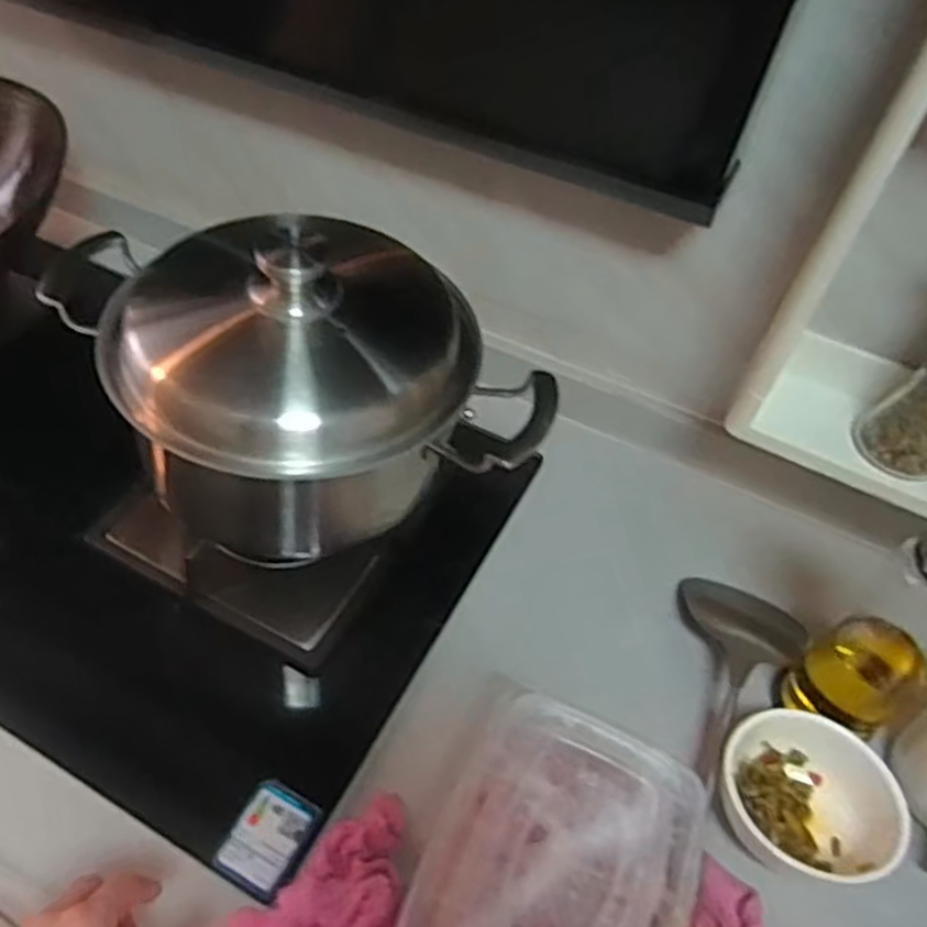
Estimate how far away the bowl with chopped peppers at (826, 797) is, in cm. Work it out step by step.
Endpoints: (717, 796), (905, 797)
Physical span ≈ 12.7 cm
Apparent span = sqrt((905 - 717)^2 + (797 - 796)^2) = 188 px
Focal length ≈ 860 px
Distance = focal length * physical span / apparent span = 860 * 12.7 / 188 = 58.1 cm
